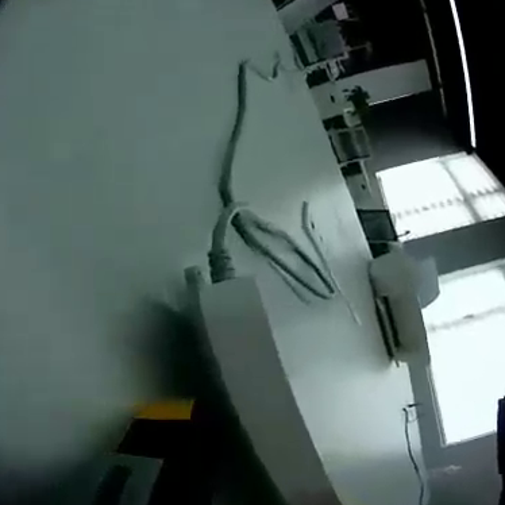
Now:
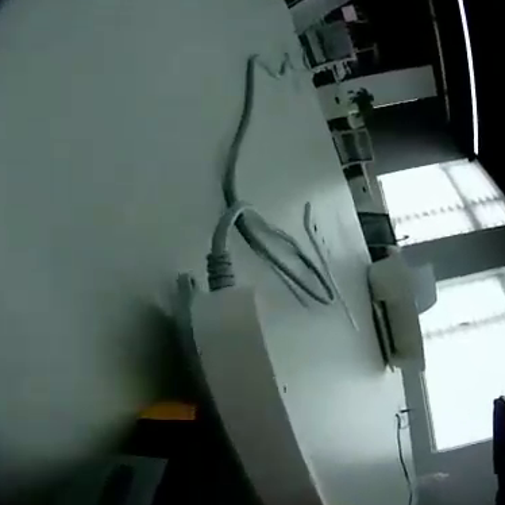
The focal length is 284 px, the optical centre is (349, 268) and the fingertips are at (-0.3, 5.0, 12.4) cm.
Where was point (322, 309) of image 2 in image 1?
[323, 305]
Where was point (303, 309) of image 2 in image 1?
[303, 306]
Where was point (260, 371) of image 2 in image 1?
[269, 360]
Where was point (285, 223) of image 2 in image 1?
[282, 221]
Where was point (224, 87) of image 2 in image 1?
[218, 93]
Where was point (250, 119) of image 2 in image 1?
[244, 122]
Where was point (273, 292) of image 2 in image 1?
[273, 288]
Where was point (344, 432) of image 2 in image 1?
[352, 429]
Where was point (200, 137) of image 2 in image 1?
[196, 141]
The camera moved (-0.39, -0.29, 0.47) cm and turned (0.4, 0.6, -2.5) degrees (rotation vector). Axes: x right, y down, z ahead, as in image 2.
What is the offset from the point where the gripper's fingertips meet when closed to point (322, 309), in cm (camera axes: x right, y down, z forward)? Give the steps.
In image 1: (323, 305)
Lens distortion: small
Corrected for the turn = (323, 305) rotated by (-0.4, -0.6, 2.5) degrees = (318, 306)
Parallax in x = 318 − 322 = -4 px, too small to triangulate
Estimated depth ≈ 35.8 cm
Right of the camera ≈ -3.6 cm
Down from the camera ≈ 5.2 cm
From the fingertips = (right, down, depth) − fingertips = (-3.6, 5.2, 35.8) − (-0.3, 5.0, 12.4) = (-3.3, 0.2, 23.4) cm
Between the fingers? no
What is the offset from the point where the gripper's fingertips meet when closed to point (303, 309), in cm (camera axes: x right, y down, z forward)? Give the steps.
In image 1: (303, 306)
Lens distortion: small
Corrected for the turn = (303, 306) rotated by (-0.4, -0.6, 2.5) degrees = (298, 306)
Parallax in x = 298 − 303 = -5 px, too small to triangulate
Estimated depth ≈ 29.0 cm
Right of the camera ≈ -4.9 cm
Down from the camera ≈ 4.2 cm
From the fingertips = (right, down, depth) − fingertips = (-4.9, 4.2, 29.0) − (-0.3, 5.0, 12.4) = (-4.6, -0.8, 16.6) cm
Between the fingers? no
